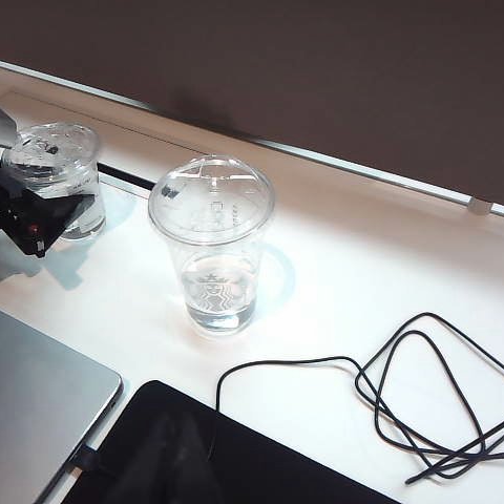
### What's the range from the camera to the silver laptop?
Roughly 39.0 centimeters.

### What's the approach distance from the fingertips to the taller cup @ (212, 205)?
That'd be 25.4 centimeters.

### Is the gripper to the left of the silver laptop in the image?
No

